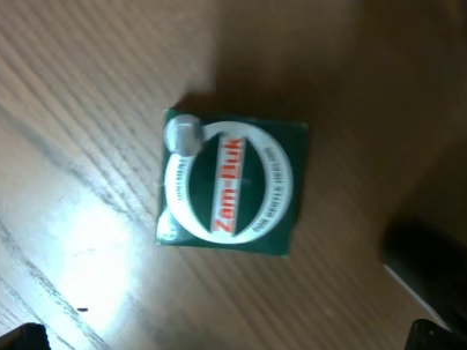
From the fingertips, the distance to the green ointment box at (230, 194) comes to 8 cm.
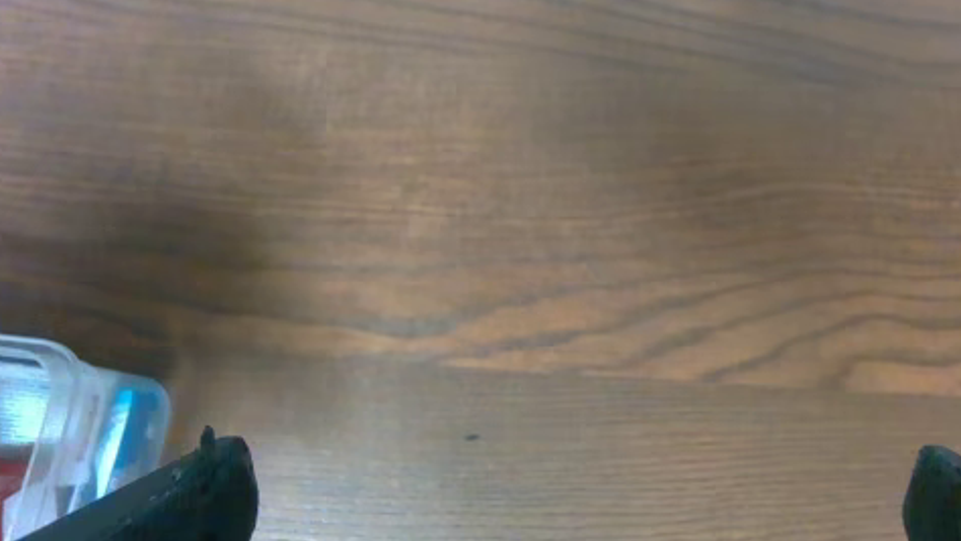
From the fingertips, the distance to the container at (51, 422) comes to 29 cm.
